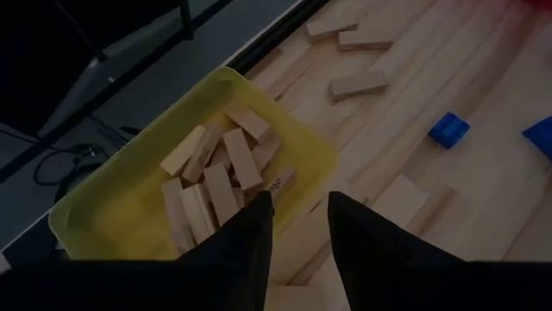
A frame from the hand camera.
Is the small blue brick @ (451,128) down or up from the yellow tray @ (108,217), going by the image?
A: down B: up

B: up

Does the small blue brick @ (451,128) have a width smaller than 1 inch?
A: No B: Yes

A: No

Taking the small blue brick @ (451,128) as the fixed target, in which direction, right or left, must the yellow tray @ (108,217) travel within the frame?
A: left B: right

B: right

